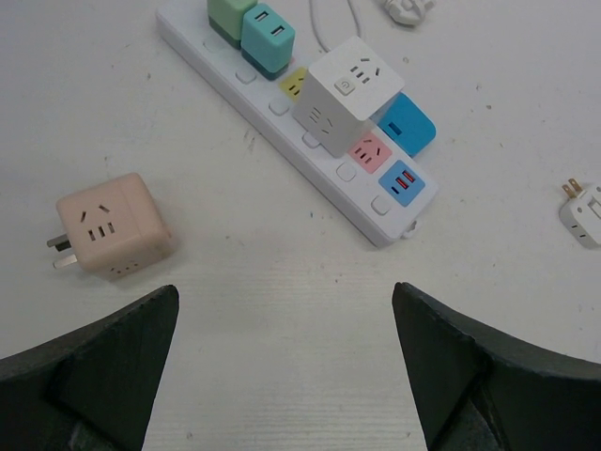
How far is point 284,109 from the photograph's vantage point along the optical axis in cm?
32.1

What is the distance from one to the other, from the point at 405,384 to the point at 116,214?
263 millimetres

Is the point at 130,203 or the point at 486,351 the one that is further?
the point at 130,203

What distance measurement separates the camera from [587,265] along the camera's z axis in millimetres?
380

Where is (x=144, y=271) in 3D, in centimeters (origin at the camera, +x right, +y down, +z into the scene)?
(-13.1, 3.4, 29.3)

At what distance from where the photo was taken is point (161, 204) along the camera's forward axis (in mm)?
310

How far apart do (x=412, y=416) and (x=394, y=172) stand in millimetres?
209

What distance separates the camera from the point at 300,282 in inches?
12.43

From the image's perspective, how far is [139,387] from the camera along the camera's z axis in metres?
0.11

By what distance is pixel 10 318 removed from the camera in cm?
26.6

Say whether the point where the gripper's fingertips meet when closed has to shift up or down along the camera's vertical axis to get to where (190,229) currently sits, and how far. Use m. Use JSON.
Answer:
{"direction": "up", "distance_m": 0.023}

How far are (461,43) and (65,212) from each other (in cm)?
44.3

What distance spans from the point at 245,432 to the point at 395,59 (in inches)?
15.44

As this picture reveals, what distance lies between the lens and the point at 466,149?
38.8 centimetres

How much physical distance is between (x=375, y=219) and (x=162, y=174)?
18.8 centimetres

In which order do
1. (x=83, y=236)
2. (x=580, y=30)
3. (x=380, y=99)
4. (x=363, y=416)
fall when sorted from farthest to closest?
(x=580, y=30)
(x=363, y=416)
(x=380, y=99)
(x=83, y=236)

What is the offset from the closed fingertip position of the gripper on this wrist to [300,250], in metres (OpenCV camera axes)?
(0.002, -0.005, 0.175)

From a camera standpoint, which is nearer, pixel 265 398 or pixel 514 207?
pixel 265 398

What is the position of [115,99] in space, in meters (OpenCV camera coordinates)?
(-0.172, -0.117, 0.327)

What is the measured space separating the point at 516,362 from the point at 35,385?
3.64 inches

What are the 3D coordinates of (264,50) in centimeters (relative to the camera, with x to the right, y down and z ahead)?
(-3.5, -14.7, 30.1)

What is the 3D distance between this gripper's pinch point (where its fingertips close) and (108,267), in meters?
0.16

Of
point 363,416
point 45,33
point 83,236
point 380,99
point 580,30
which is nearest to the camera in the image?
point 83,236

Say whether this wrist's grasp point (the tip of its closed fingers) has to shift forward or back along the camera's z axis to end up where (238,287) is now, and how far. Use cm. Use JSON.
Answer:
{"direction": "forward", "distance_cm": 15.6}

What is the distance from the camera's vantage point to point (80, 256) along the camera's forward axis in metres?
0.23

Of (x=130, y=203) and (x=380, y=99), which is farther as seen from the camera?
(x=380, y=99)

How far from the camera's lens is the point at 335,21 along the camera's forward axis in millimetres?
400
